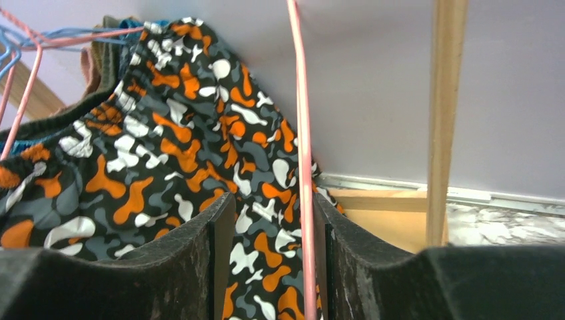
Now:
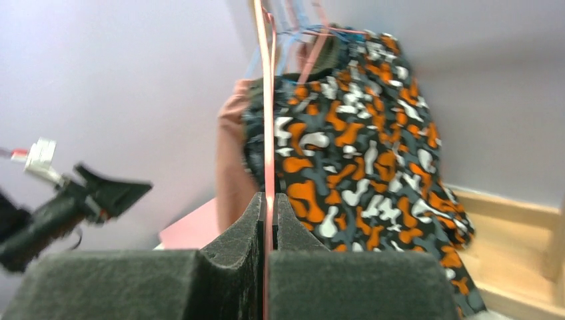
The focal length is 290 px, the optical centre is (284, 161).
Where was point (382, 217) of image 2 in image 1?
[235, 270]
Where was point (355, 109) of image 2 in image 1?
[136, 159]
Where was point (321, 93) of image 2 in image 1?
[63, 156]
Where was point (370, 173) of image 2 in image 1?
hidden
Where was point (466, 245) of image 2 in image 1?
hidden
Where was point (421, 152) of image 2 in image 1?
[275, 163]
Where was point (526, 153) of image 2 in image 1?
[392, 135]
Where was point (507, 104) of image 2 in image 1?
[355, 85]
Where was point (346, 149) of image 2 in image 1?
[139, 219]
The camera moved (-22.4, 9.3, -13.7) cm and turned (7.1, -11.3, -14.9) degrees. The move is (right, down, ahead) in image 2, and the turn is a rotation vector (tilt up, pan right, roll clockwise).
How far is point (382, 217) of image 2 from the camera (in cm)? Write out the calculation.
Same point in image 1: (235, 270)
Lens distortion: small
With the camera's turn undone = (235, 270) rotated by (-7.1, 11.3, 14.9) degrees = (259, 300)
Shift in x = 259 − 382 = -123 px
Pixels from centre = 259 − 284 = -25 px
Depth = (focal length × move right − pixels from centre × move ahead) / shift = (290 × (-22.4) − (-25) × (-13.7)) / (-123) = (-6496 − 342.5) / (-123) = -6838.5 / (-123) = 55.6 cm
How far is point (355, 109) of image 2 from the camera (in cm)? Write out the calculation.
Same point in image 1: (136, 159)
Lens distortion: small
With the camera's turn undone = (136, 159) rotated by (-7.1, 11.3, 14.9) degrees = (202, 165)
Shift in x = 202 − 355 = -153 px
Pixels from centre = 202 − 284 = -82 px
Depth = (focal length × move right − pixels from centre × move ahead) / shift = (290 × (-22.4) − (-82) × (-13.7)) / (-153) = (-6496 − 1123.4) / (-153) = -7619.4 / (-153) = 49.8 cm
